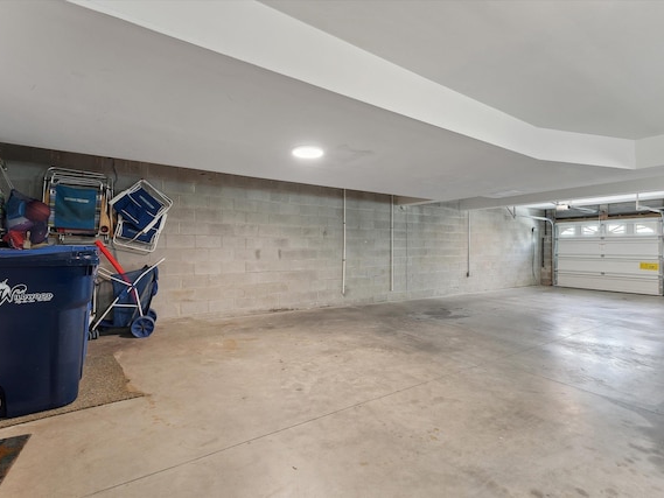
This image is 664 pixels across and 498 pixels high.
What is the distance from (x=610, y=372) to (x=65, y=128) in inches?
194

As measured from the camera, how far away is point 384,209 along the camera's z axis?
20.9 ft

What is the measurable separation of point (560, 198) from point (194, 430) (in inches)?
267

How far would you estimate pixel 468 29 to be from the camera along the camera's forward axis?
1729mm

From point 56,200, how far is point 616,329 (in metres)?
7.00

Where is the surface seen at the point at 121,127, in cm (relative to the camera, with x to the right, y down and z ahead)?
(-166, -95, 248)

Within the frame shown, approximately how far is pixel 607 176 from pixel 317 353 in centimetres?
405

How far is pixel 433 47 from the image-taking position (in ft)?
6.16

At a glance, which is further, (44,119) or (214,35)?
(44,119)

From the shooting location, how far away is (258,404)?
2100mm

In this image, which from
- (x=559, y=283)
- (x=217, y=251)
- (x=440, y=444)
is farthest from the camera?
(x=559, y=283)

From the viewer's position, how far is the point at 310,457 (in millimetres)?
1583

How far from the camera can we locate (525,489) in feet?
4.68

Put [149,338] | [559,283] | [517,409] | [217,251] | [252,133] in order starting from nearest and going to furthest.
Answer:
[517,409], [252,133], [149,338], [217,251], [559,283]

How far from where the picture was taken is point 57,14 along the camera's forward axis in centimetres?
124

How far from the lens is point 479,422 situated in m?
1.95

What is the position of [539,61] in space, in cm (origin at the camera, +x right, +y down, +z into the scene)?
(125, -113, 201)

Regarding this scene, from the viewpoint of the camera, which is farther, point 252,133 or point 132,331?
point 132,331

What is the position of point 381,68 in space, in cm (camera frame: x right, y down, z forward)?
(30, -112, 202)

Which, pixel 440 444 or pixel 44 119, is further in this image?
pixel 44 119

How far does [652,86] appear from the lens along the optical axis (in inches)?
93.1

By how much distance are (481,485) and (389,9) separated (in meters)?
2.21

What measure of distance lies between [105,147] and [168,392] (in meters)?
2.30
